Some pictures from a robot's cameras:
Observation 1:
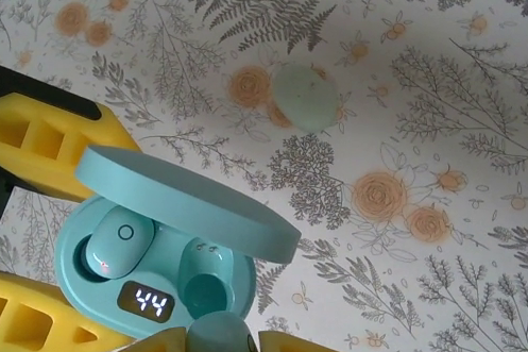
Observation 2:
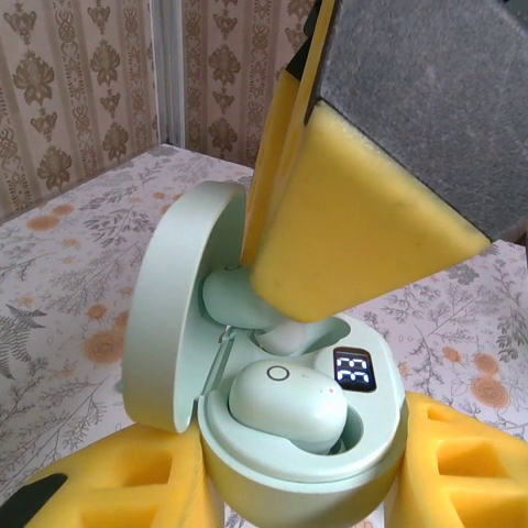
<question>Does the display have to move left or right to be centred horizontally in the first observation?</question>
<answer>right</answer>
